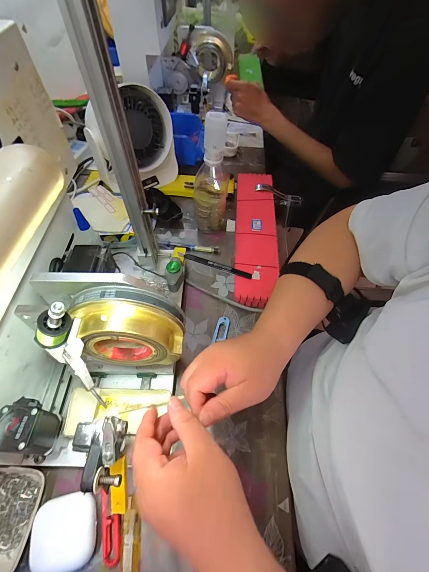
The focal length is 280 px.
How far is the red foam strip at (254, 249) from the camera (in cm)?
56.7
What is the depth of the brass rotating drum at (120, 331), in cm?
28.6
